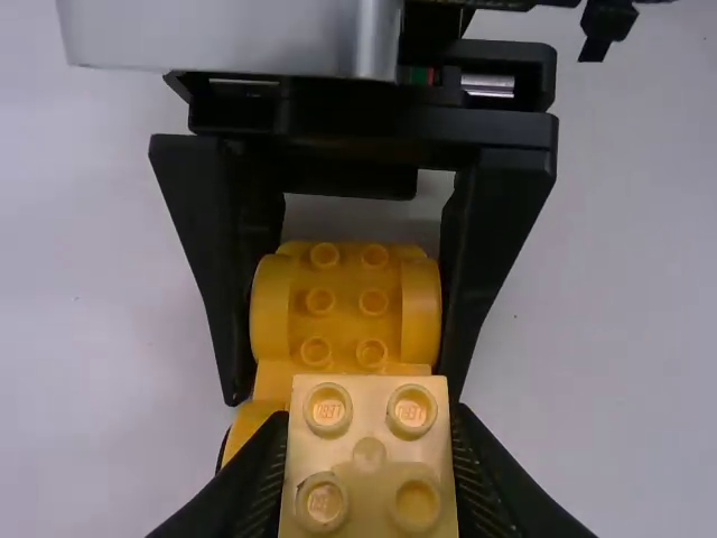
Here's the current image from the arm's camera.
In this image, the depth of the pale yellow four-stud block at pixel (368,454) is roughly eight centimetres.
Measured point to point, point (212,456) and point (342,444) are seven centimetres apart.
Looking through the camera, point (276,254) is about fourteen centimetres away.
As for point (40,515) and point (92,221), the farther away is point (92,221).
Point (224,256) lies at roughly twelve centimetres from the camera.
Out of point (342,444) and point (212,456), closest to the camera is point (342,444).
Looking through the camera, point (627,316) is about sixteen centimetres away.
